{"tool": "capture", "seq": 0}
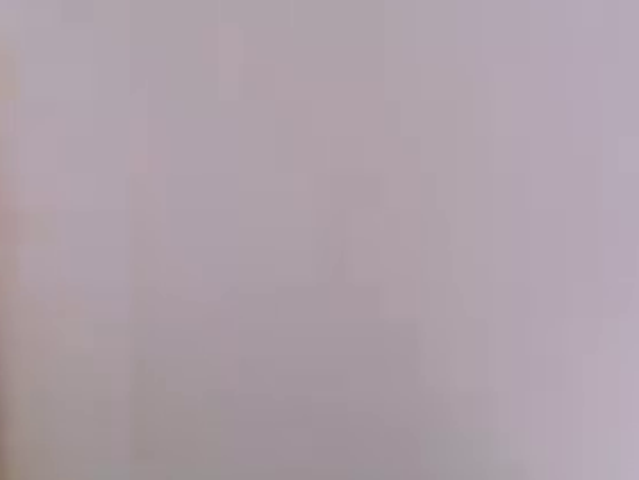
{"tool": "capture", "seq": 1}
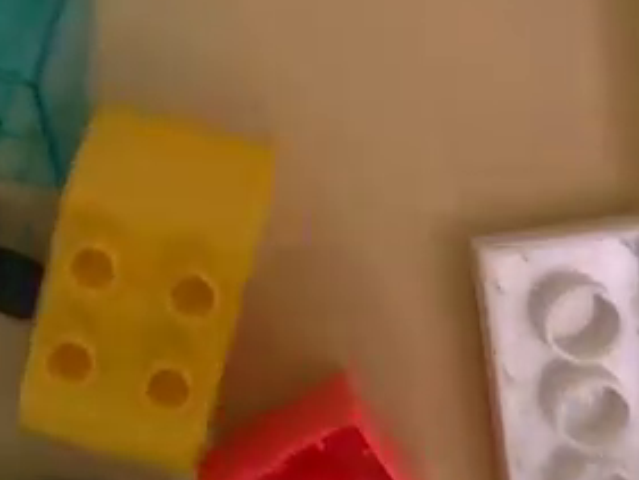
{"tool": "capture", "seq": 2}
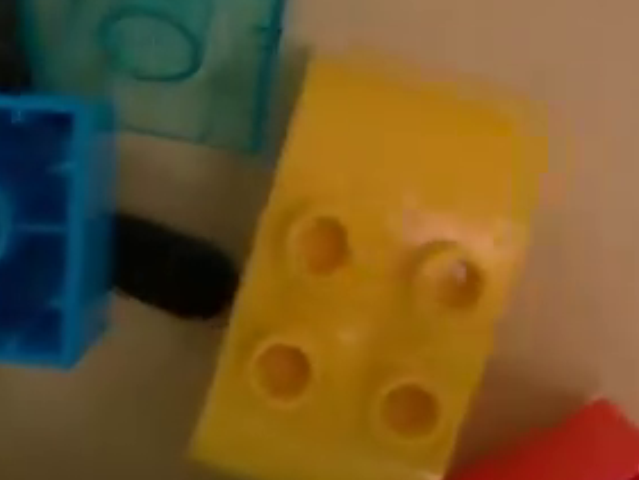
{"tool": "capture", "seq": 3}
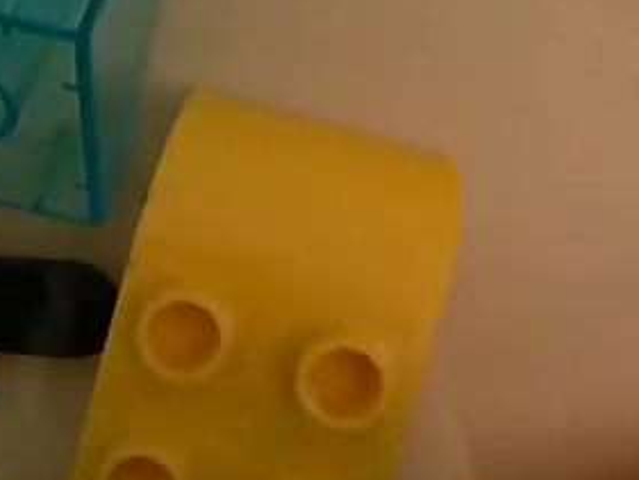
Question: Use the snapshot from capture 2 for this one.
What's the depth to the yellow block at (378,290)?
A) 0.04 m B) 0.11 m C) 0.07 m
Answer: B) 0.11 m

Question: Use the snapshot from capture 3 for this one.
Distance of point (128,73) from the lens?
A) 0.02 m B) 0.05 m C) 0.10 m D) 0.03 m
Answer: C) 0.10 m

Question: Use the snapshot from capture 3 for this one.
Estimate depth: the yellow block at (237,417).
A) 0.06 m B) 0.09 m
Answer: B) 0.09 m

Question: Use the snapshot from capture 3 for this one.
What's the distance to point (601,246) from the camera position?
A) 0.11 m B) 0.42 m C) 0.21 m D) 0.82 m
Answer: A) 0.11 m

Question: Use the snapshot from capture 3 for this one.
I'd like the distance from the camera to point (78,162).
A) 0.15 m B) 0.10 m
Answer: B) 0.10 m

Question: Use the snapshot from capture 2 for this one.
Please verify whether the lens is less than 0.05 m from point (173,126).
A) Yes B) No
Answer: B) No

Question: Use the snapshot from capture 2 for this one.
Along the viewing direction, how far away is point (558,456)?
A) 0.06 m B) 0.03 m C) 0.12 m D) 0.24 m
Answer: C) 0.12 m

